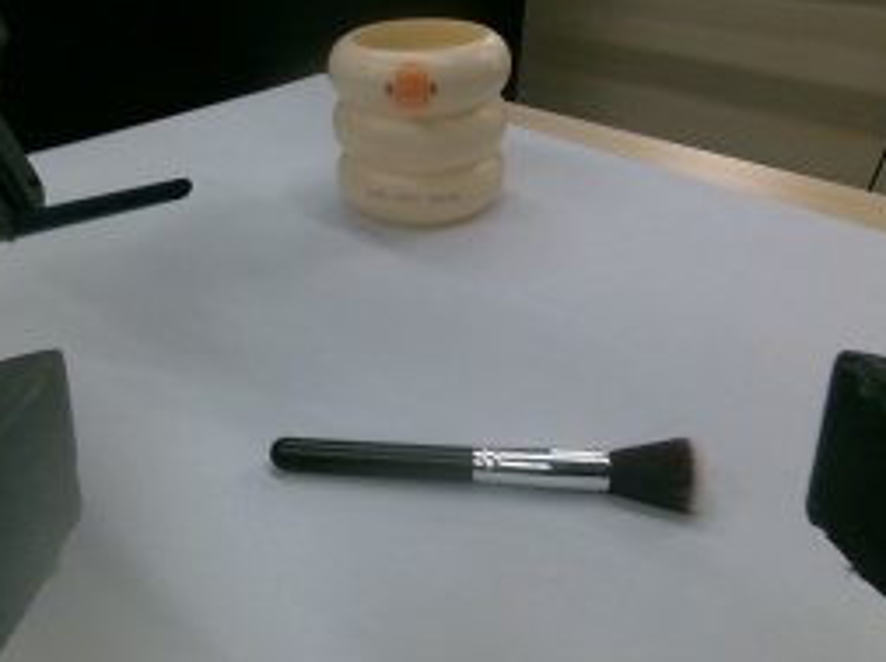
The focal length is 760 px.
Question: Would a 50 mm slot accommodate the cup widthwise? Answer in JSON.
Answer: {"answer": false}

Question: Tell me how far into the scene the cup sits, measured from the camera. Use millimeters. Roughly is fine. Answer in JSON.
Answer: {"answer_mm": 390}

